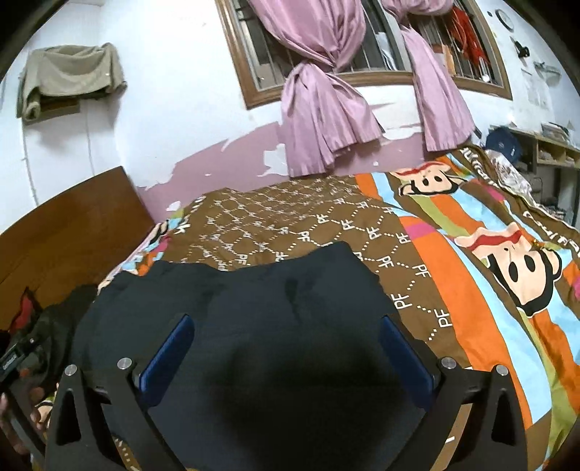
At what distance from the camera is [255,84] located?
0.88 meters

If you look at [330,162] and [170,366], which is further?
[330,162]

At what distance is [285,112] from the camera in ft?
2.92

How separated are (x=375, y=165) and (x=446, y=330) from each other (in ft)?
3.35

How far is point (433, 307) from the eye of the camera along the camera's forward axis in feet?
0.84

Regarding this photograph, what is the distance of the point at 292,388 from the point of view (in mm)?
162

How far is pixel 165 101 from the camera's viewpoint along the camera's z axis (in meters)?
0.91

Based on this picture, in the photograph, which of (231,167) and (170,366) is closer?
(170,366)

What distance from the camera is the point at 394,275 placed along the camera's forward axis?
0.33 metres

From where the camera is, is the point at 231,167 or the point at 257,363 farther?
the point at 231,167

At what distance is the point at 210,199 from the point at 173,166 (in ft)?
1.63

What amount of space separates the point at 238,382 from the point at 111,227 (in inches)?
47.81

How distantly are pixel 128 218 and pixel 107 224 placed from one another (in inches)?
7.08

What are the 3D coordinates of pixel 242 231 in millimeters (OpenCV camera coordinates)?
(-124, -60, 620)

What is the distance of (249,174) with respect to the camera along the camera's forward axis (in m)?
1.14

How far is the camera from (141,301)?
0.799ft

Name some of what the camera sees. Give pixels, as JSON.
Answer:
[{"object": "bedspread", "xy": [489, 275]}]

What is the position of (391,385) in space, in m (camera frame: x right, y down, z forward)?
(0.087, 0.110, 0.145)
